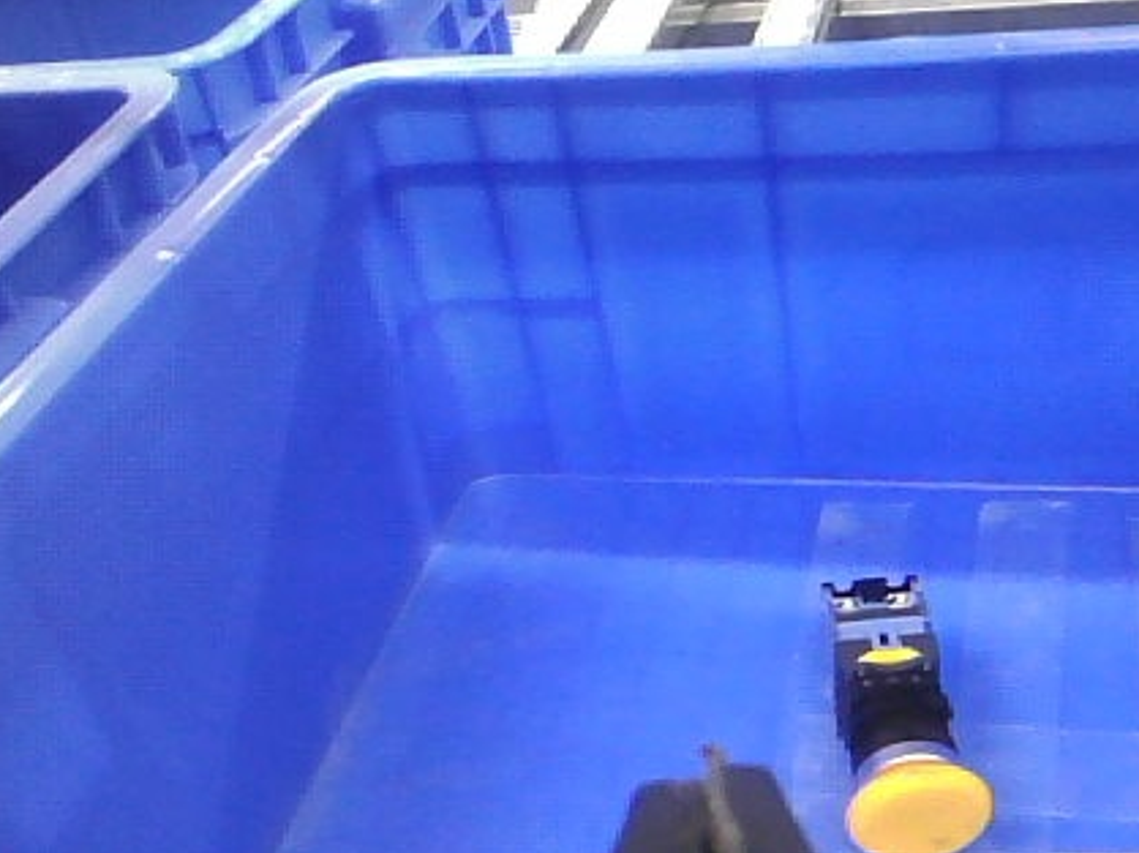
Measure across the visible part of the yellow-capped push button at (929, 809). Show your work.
Physical size ≈ 3.9 cm
Opposite edges: (848, 809), (993, 809)
Size in pixels = 993 - 848 = 145 px
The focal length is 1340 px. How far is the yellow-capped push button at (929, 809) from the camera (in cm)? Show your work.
Distance = focal length × physical size / size in pixels = 1340 × 3.9 / 145 = 36.0 cm
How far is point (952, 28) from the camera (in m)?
1.005
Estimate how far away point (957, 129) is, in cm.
39.1
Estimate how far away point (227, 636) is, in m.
0.367
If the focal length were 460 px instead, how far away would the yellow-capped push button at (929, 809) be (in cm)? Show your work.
Distance = focal length × physical size / size in pixels = 460 × 3.9 / 145 = 12.4 cm
